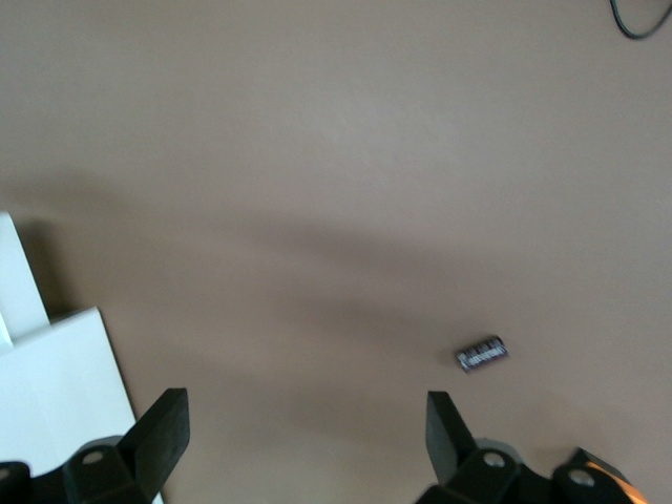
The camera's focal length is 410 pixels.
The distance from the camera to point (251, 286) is 57 centimeters.
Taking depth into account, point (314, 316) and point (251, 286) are 10 centimeters apart.
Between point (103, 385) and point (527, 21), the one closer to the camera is point (527, 21).
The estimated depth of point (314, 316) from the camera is 57 centimeters.
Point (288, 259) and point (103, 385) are 32 centimeters apart.
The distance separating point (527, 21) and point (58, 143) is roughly 62 centimeters.
